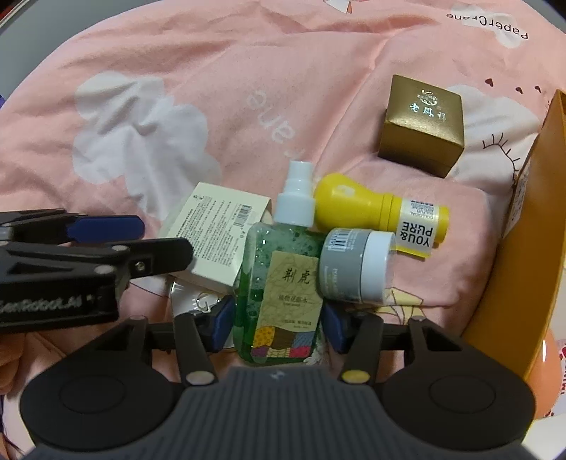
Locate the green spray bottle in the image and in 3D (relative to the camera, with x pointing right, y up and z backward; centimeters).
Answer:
(279, 283), at (0.0, -2.3, -13.6)

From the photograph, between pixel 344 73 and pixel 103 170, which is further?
pixel 344 73

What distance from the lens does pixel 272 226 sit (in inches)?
5.56

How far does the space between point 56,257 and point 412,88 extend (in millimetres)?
232

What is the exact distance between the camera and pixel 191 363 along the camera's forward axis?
2.47 inches

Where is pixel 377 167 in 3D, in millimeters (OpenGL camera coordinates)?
(70, 51, -178)

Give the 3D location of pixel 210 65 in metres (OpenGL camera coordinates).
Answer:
(-0.062, 0.154, -0.194)

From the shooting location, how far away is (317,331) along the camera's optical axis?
134 mm

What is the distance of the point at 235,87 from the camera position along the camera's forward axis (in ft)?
0.62

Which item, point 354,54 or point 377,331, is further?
point 354,54

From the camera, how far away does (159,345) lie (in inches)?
3.32

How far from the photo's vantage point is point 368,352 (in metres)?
0.07

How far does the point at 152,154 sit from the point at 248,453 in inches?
8.17

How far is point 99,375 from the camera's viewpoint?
0.05 metres

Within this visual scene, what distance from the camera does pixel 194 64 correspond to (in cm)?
19.7

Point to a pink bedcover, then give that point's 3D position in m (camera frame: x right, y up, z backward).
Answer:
(248, 71), at (-0.027, 0.142, -0.192)

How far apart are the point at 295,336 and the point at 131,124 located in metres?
0.20

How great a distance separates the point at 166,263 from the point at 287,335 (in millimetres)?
73

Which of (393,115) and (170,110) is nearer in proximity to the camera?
(393,115)
